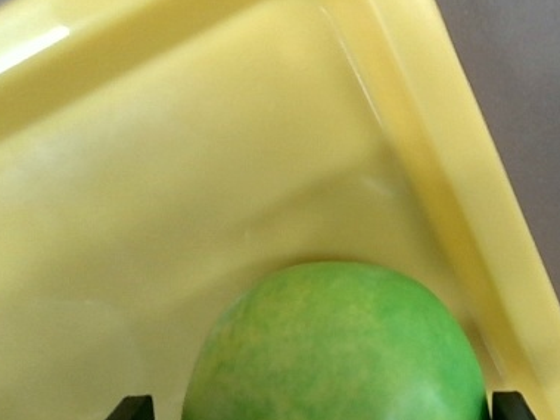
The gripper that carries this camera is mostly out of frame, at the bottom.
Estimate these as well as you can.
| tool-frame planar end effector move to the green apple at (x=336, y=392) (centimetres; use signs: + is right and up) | (0.5, 1.9) |
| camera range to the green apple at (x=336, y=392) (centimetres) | 12.9 |
